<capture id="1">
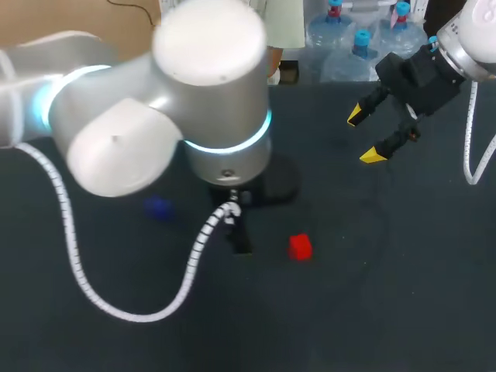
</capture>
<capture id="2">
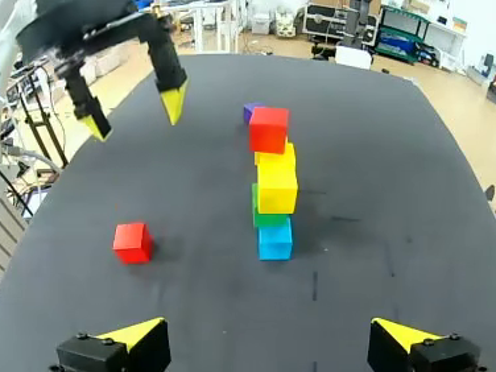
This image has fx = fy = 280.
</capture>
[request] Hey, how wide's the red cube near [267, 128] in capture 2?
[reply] 31 millimeters
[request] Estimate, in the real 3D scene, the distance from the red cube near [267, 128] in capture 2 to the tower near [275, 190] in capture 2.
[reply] 52 millimeters
